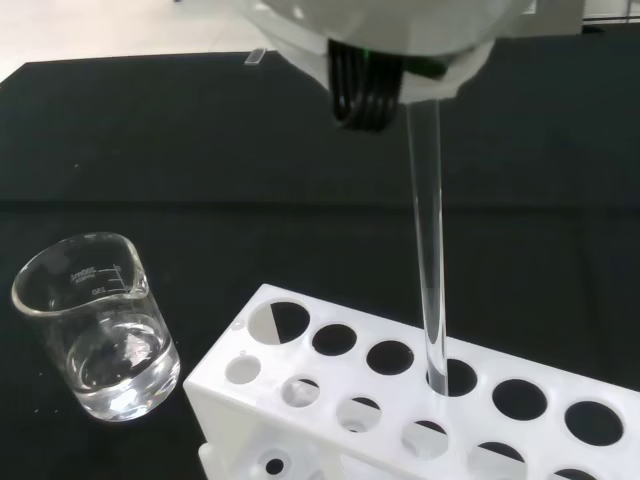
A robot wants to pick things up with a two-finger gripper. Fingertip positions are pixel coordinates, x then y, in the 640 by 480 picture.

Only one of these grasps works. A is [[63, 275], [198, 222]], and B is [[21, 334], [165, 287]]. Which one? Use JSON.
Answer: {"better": "B", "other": "finger_hits_object"}

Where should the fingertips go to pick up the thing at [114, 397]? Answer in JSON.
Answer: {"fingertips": [[13, 344], [165, 272]]}

